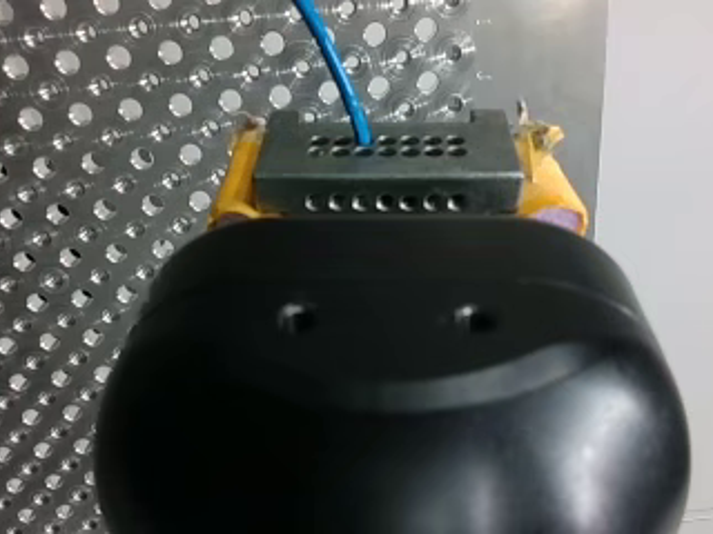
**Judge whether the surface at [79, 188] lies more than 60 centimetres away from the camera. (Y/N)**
N

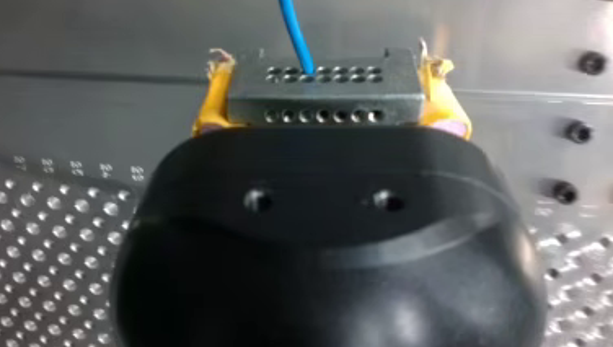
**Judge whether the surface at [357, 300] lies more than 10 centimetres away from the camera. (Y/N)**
N

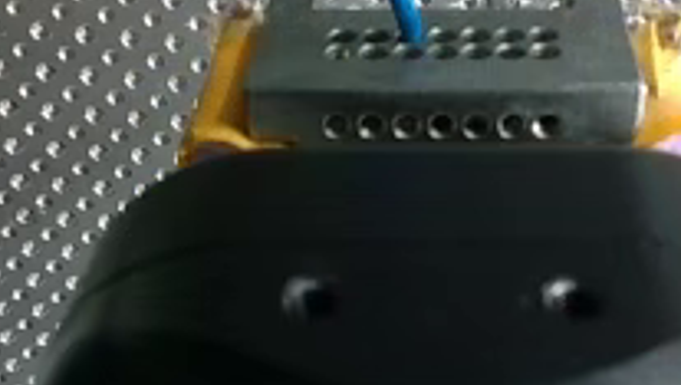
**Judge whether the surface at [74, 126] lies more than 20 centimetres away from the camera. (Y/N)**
Y

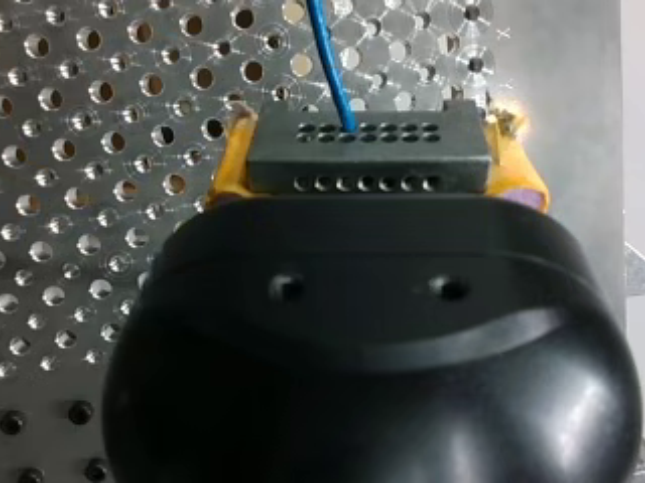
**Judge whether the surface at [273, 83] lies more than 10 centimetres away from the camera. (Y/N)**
Y

